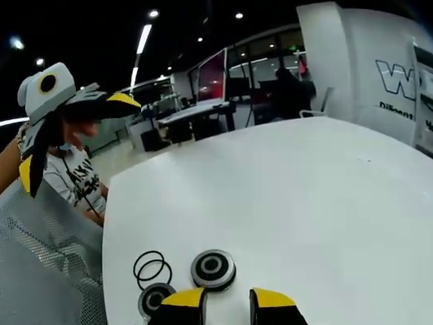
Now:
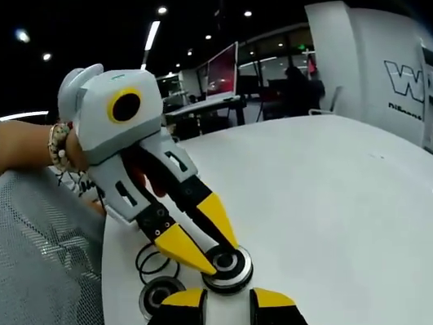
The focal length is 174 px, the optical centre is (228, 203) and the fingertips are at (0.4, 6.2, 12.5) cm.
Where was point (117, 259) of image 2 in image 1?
[116, 266]
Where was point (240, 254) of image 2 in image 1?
[225, 257]
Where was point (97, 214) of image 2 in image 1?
[93, 223]
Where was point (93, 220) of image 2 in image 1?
[90, 229]
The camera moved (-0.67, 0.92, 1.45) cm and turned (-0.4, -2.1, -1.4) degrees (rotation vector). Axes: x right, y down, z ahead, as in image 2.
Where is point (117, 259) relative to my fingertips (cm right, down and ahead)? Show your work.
In image 1: (116, 266)
Lens distortion: too large to triangulate
Estimated depth ≈ 16.7 cm
Right of the camera ≈ -13.2 cm
Down from the camera ≈ 6.5 cm
Offset = (right, down, depth) − fingertips = (-13.2, 6.5, 16.7) − (0.4, 6.2, 12.5) = (-13.6, 0.3, 4.2) cm
Would the fingertips close on that exact spot? no
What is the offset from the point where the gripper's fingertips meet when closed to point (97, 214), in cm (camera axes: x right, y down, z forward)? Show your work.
In image 1: (93, 223)
Lens distortion: too large to triangulate
Estimated depth ≈ 22.8 cm
Right of the camera ≈ -21.8 cm
Down from the camera ≈ 1.7 cm
Offset = (right, down, depth) − fingertips = (-21.8, 1.7, 22.8) − (0.4, 6.2, 12.5) = (-22.2, -4.5, 10.3) cm
Would the fingertips close on that exact spot? no
